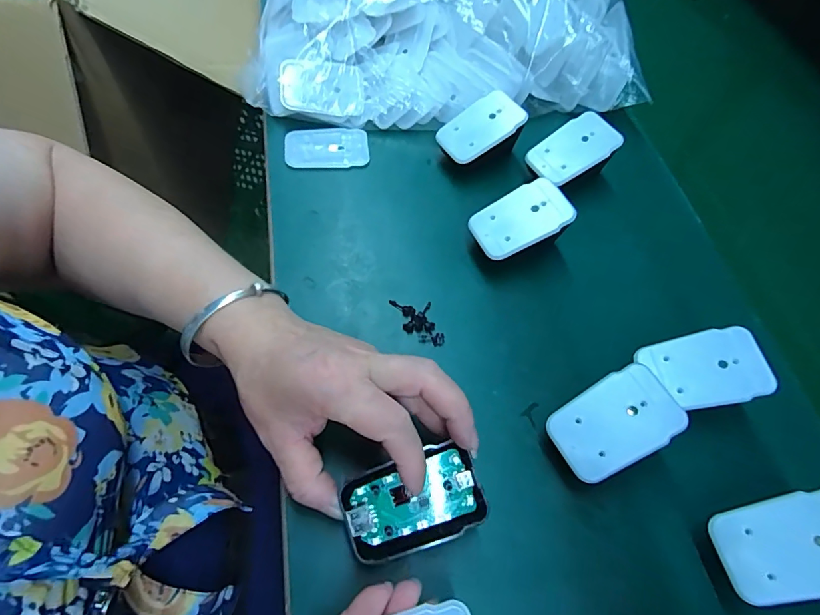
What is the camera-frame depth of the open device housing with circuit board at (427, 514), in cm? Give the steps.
Opposite edges: (346, 529), (477, 482)
True size parallel to the image plane ≈ 7.2 cm
Size in the image = √((477 − 346)² + (529 − 482)²) = 139 px
Focal length ≈ 450 px
Depth = focal length × true size ÷ size in the image = 450 × 7.2 ÷ 139 = 23.3 cm
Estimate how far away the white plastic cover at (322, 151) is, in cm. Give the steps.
Opposite edges: (284, 148), (368, 148)
True size parallel to the image plane ≈ 7.4 cm
Size in the image = 368 − 284 = 84 px
Depth = focal length × true size ÷ size in the image = 450 × 7.4 ÷ 84 = 39.6 cm
